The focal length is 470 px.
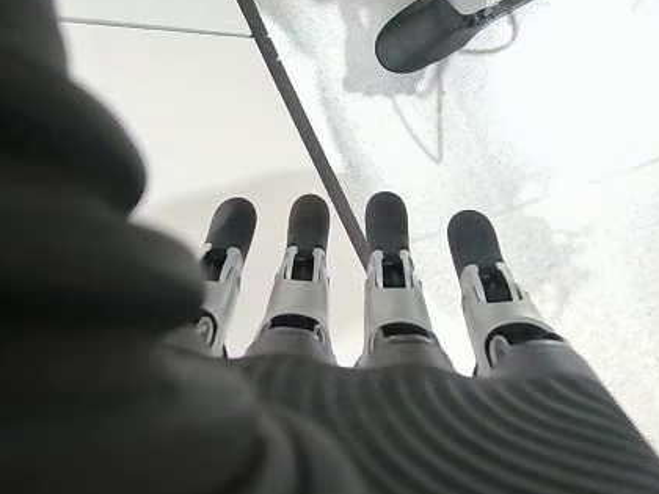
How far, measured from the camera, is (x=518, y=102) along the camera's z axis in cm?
52.3

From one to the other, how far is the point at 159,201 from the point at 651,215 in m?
0.516

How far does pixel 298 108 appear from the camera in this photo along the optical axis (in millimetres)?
559

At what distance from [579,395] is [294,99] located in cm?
53.0

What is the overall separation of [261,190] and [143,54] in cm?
14.1

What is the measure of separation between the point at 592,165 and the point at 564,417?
1.759 ft

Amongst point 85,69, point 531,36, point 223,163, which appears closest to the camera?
point 85,69

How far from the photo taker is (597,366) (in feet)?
1.937

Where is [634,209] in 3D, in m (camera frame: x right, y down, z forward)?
(0.334, -0.042, 0.526)

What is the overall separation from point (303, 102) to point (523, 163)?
0.894ft

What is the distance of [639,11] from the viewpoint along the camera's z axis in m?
0.464

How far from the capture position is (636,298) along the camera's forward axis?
1.822 ft

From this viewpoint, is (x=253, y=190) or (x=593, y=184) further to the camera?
(x=593, y=184)

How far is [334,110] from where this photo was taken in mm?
575

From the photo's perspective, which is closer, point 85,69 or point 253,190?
point 85,69

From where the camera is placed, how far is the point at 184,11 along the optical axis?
0.395 m

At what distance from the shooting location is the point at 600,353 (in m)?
0.585

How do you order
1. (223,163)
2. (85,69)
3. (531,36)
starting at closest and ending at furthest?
(85,69) < (223,163) < (531,36)

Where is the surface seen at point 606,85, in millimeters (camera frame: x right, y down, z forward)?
(291, -170, 495)

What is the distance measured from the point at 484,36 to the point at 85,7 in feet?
1.321

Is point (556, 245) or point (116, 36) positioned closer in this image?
point (116, 36)

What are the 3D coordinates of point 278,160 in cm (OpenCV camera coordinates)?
(-5.1, -8.5, 45.5)

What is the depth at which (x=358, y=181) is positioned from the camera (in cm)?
59.8
